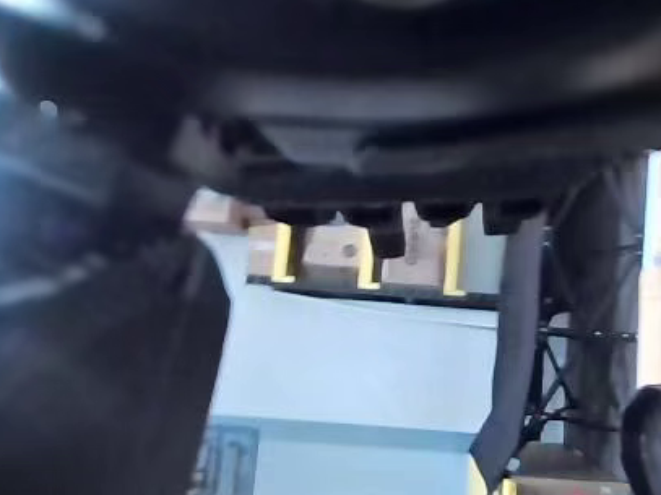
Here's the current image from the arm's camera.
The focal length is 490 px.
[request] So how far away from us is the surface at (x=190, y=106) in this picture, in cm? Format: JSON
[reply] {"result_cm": 5.9}
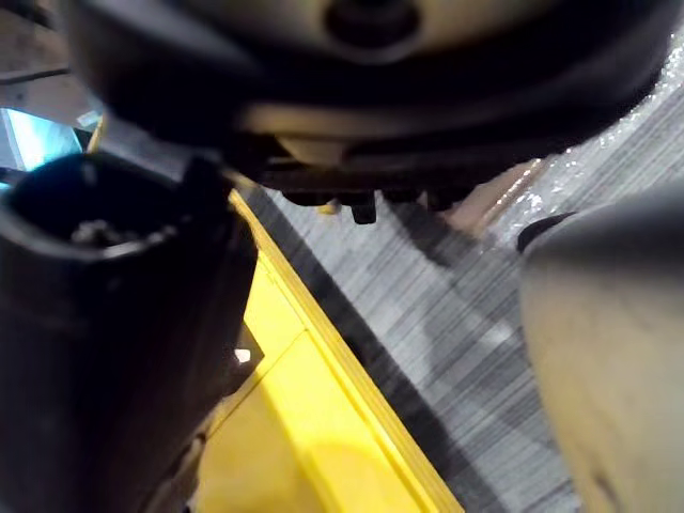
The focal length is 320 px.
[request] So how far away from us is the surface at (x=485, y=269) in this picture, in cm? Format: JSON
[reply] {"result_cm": 57.8}
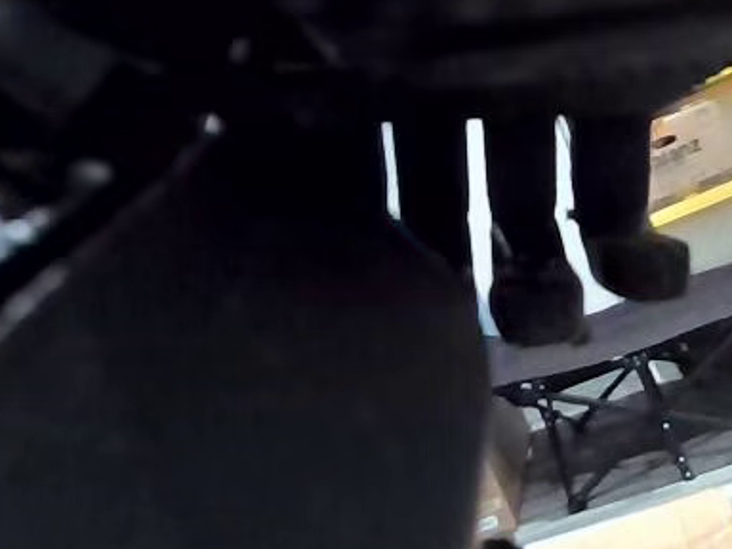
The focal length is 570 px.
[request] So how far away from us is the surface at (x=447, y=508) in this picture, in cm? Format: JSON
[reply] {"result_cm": 5.8}
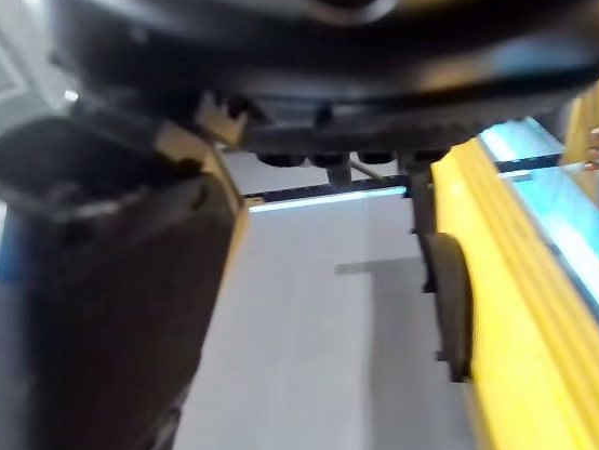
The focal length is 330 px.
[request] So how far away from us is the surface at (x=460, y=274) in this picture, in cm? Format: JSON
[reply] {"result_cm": 38.5}
